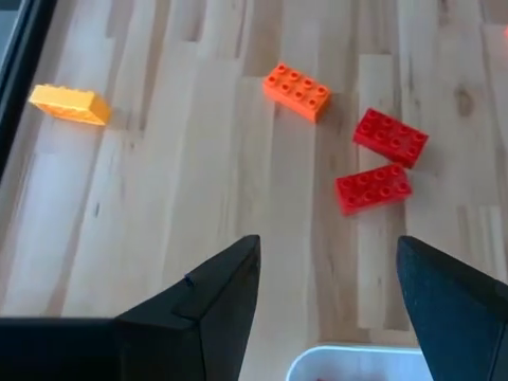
sideways and up-down fingertip shift to the orange block near (x=292, y=89): 22 millimeters left / 36 millimeters up.
sideways move to the red block near (x=383, y=133): 65 millimeters right.
Up/down to aim the gripper at the white tray near (x=329, y=363) (camera frame): Down.
